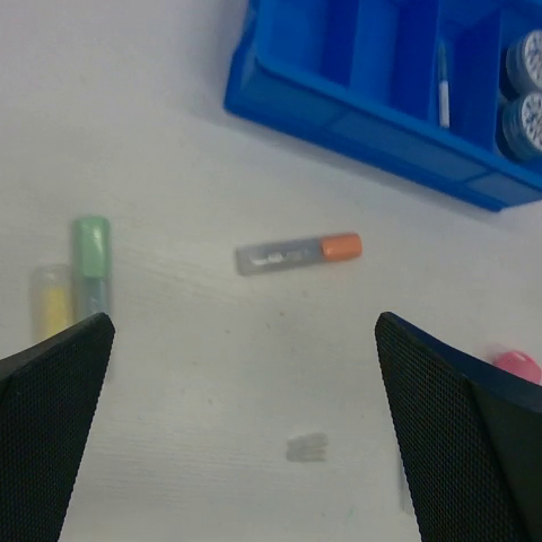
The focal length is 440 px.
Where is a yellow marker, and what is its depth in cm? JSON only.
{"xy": [53, 315], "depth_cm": 29.2}
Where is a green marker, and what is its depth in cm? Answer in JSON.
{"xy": [90, 232], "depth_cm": 30.4}
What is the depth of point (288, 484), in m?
0.361
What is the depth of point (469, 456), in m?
0.086
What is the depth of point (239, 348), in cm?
35.6
